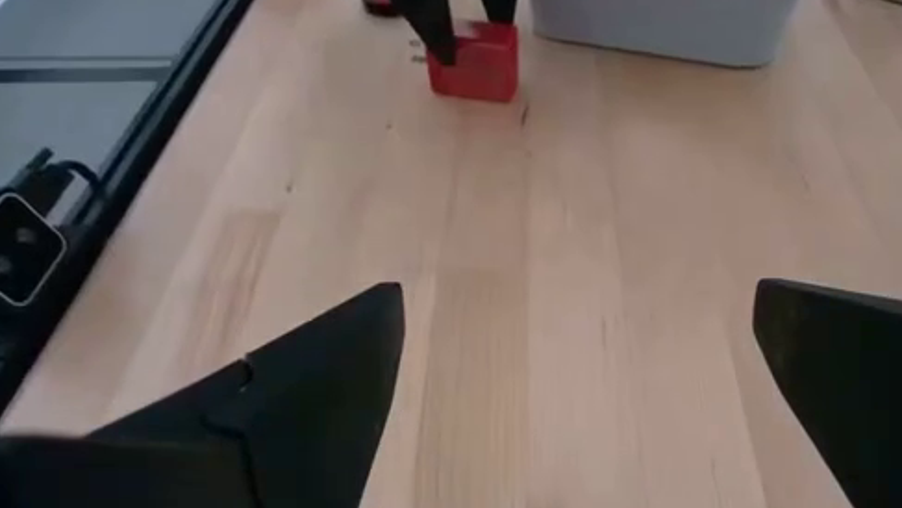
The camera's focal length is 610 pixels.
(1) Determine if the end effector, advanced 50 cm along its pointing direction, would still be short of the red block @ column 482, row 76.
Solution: No
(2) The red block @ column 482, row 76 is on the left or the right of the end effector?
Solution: Hmm, left.
